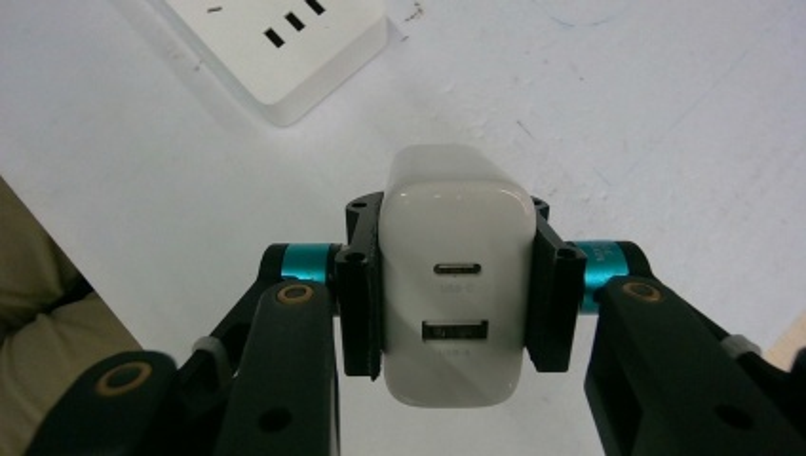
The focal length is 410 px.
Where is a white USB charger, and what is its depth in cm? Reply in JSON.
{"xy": [457, 211], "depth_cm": 8.6}
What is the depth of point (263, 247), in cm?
22.8
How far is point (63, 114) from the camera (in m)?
0.237
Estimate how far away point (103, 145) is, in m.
0.235
